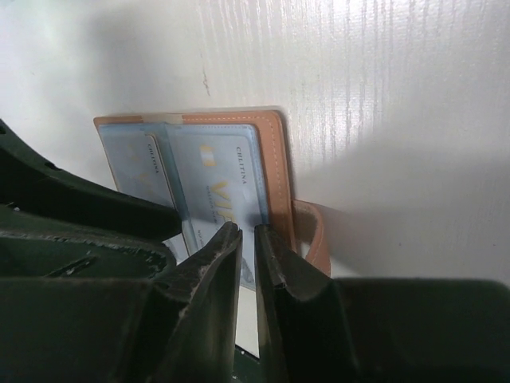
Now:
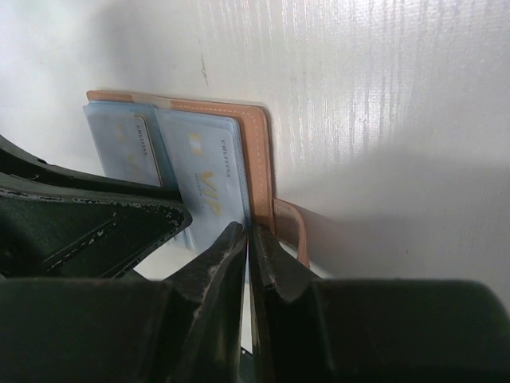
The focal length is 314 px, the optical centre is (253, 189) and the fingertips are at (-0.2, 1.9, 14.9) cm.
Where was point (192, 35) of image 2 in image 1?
[194, 50]
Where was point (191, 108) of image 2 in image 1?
[204, 120]
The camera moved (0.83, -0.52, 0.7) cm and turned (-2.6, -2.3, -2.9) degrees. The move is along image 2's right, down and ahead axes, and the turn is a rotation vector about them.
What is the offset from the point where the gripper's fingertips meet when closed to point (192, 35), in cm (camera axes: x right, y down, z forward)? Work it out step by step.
In image 1: (194, 50)
Lens distortion: small
With the camera's turn undone = (194, 50) rotated by (2.6, 2.3, 2.9) degrees = (213, 31)
Shift in x = 213 - 192 = 21 px
Pixels from centre = 213 - 253 = -40 px
Depth = (focal length * move right - pixels from centre * move ahead) / shift = (314 * 0.83 - (-40) * 0.7) / 21 = (260.62 - (-28)) / 21 = 288.62 / 21 = 13.7 cm
Right of the camera = (x - centre x) * depth / focal length = (192 - 253) * 13.7 / 314 = -2.7 cm
Down from the camera = (y - centre y) * depth / focal length = (35 - 189) * 13.7 / 314 = -6.7 cm
Offset = (right, down, depth) - fingertips = (-2.7, -6.7, 13.7) - (-0.2, 1.9, 14.9) = (-2.5, -8.6, -1.2) cm
Is that point where the fingertips would close? no
